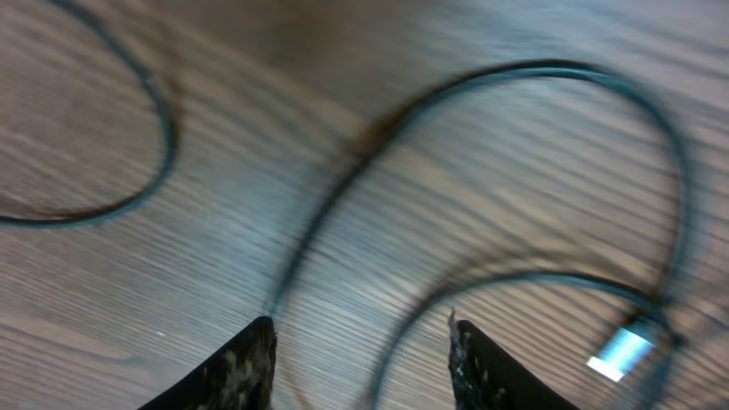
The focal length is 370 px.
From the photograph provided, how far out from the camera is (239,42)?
0.115 meters

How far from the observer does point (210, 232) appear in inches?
5.85

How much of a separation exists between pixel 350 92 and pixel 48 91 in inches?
4.10

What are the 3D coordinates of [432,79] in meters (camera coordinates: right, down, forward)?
(0.021, -0.040, 0.116)

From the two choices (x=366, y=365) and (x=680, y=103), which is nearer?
(x=680, y=103)

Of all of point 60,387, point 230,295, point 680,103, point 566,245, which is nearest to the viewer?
point 680,103

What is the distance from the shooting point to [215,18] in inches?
4.41

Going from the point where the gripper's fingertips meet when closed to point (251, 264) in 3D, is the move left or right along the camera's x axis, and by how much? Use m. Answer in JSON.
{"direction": "left", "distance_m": 0.047}

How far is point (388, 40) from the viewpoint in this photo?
112 mm

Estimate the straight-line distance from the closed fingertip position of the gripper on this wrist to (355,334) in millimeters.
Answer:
78

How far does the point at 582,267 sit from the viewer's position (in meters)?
0.144

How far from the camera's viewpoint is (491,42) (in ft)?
0.361

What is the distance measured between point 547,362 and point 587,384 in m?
0.026

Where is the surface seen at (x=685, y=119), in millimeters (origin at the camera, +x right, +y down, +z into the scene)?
(102, -28, 117)

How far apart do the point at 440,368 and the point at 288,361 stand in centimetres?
7.3

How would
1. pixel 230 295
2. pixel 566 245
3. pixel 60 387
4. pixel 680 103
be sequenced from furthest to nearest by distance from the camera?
pixel 60 387 > pixel 230 295 > pixel 566 245 > pixel 680 103

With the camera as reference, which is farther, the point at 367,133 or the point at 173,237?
the point at 173,237

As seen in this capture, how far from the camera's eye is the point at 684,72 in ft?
0.362

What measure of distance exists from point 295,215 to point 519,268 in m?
0.091

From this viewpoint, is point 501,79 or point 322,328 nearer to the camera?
point 501,79

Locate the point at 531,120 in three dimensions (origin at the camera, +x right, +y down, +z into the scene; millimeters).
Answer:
(54, -28, 120)

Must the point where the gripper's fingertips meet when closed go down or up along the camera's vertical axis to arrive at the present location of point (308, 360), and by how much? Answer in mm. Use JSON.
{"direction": "down", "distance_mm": 41}

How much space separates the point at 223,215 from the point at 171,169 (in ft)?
0.083

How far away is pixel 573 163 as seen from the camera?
0.412 feet

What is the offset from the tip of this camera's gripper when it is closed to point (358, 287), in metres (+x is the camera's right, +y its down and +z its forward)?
(-0.002, 0.001, 0.061)

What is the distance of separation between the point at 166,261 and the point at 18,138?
2.69 inches

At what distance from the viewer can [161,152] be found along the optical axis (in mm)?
134
